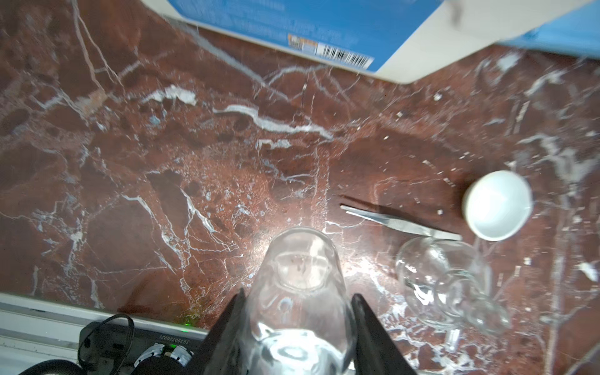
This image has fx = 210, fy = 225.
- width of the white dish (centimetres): 7
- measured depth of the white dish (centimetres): 22
